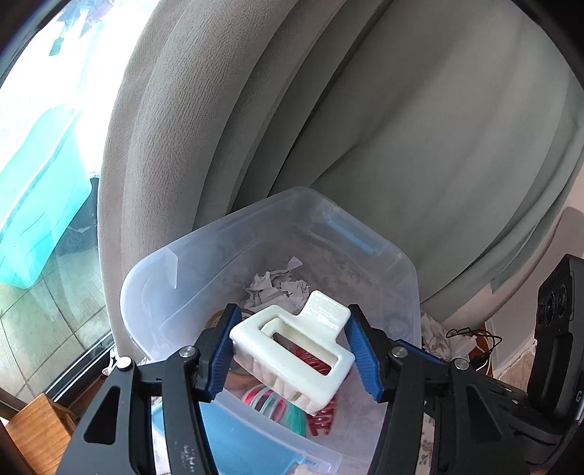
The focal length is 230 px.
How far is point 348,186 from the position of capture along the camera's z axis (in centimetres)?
43.4

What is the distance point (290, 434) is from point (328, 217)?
0.289m

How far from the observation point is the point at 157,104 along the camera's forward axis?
102 mm

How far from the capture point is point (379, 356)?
2.98 inches

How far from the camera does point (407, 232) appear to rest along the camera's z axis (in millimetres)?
442

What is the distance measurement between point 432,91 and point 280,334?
437 mm

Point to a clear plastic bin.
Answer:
(146, 278)

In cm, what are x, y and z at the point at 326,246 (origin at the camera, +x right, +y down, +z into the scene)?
(5.4, -0.8, 34.5)

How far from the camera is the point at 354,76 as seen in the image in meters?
0.308

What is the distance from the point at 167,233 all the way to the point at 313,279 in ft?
0.832

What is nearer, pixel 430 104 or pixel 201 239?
pixel 201 239

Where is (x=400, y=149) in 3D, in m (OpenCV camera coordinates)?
(0.200, -0.185, 0.344)

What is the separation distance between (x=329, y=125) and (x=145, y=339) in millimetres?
430

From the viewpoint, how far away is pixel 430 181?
1.171 feet

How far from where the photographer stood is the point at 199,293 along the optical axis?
187 mm

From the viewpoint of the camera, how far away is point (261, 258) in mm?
305

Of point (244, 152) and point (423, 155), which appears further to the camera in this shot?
point (423, 155)

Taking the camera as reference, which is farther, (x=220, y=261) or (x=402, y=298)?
(x=402, y=298)
